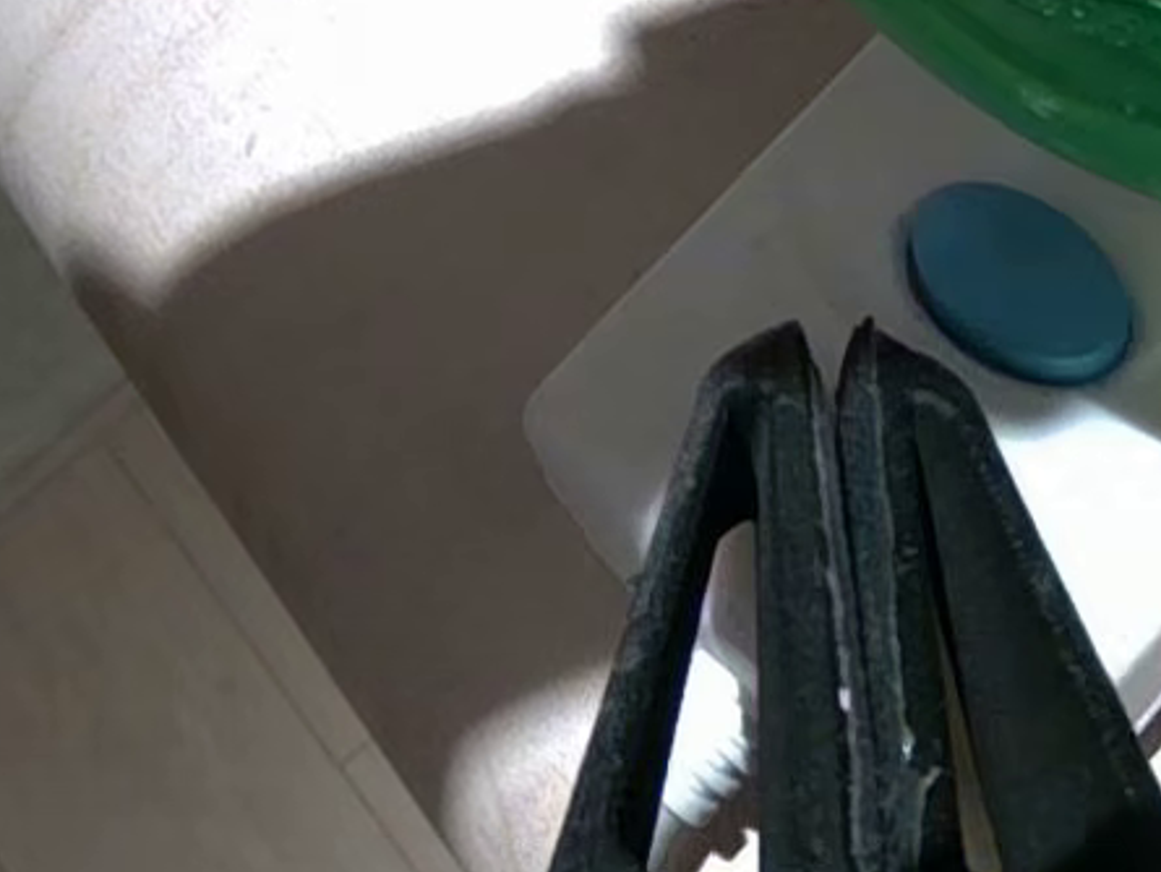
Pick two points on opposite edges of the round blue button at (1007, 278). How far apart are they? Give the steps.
Real span ≈ 2.0 cm
Edge pixels: (913, 207), (1121, 364)
Span in the image = √((1121 - 913)² + (364 - 207)²) = 261 px
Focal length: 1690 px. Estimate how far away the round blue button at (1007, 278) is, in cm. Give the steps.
Depth = focal length × real span / span in the image = 1690 × 2.0 / 261 = 13.0 cm
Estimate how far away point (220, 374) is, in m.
0.187
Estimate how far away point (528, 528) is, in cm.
16.8
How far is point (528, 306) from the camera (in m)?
0.177
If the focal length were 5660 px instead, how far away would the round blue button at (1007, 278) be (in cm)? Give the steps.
Depth = focal length × real span / span in the image = 5660 × 2.0 / 261 = 43.4 cm
